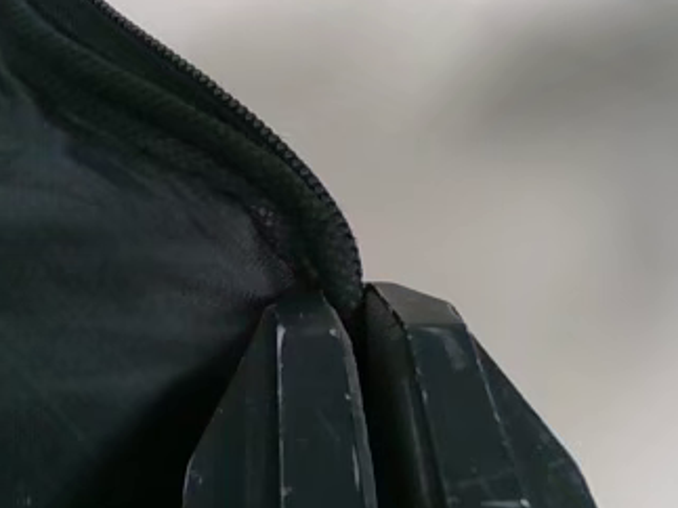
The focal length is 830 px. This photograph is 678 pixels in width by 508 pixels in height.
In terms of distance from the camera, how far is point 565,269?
163 millimetres

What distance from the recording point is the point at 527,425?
2.88 inches

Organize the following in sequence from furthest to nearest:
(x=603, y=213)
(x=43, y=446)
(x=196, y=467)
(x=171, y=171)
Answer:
(x=603, y=213), (x=171, y=171), (x=43, y=446), (x=196, y=467)

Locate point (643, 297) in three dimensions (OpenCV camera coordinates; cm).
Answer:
(5.9, 0.8, 16.4)

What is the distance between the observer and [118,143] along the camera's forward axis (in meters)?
0.118

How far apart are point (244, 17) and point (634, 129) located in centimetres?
9.5

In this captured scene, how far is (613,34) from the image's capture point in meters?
0.222

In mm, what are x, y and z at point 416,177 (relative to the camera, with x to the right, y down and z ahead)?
(15, -15, 168)

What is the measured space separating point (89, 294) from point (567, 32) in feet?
0.526

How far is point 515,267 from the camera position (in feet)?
0.523

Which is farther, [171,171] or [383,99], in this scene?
[383,99]

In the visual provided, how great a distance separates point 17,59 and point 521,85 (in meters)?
0.119

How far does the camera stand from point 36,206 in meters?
0.110

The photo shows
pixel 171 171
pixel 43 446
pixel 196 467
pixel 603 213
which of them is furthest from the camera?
pixel 603 213

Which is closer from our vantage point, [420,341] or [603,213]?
[420,341]

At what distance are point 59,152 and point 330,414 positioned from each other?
68 mm

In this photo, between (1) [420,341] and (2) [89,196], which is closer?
(1) [420,341]

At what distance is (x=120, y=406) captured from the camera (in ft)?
0.306

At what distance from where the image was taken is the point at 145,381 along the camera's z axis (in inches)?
3.78

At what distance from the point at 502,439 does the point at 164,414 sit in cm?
4.1

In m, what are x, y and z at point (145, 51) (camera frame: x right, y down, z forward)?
(-0.030, -0.031, 0.124)

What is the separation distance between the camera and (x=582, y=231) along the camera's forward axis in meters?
0.172

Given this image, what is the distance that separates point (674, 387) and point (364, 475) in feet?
0.343
